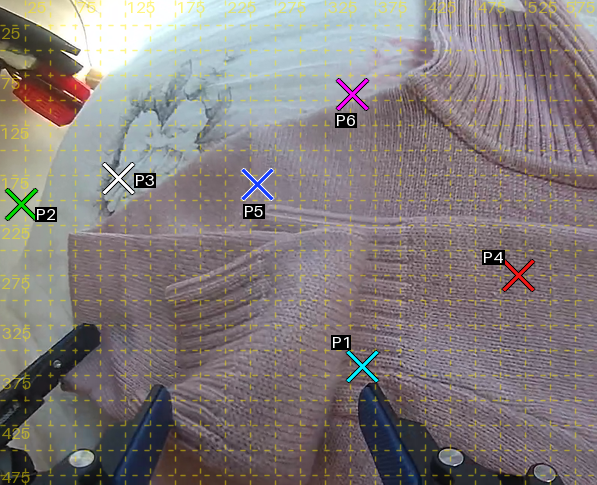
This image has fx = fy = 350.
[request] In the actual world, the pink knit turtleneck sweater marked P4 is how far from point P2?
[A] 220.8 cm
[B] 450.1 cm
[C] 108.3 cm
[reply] A
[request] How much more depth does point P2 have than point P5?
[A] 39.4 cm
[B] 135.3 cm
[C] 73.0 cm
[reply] B
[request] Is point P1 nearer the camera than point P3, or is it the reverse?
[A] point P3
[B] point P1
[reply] B
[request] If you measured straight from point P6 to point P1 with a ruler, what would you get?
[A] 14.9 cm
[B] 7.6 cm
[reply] A
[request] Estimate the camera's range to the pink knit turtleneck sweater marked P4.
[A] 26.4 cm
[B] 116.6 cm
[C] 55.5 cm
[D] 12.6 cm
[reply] D
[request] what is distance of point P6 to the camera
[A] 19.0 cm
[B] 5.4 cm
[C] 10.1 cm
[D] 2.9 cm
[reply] A
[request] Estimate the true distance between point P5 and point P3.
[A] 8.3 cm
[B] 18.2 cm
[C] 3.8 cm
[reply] B
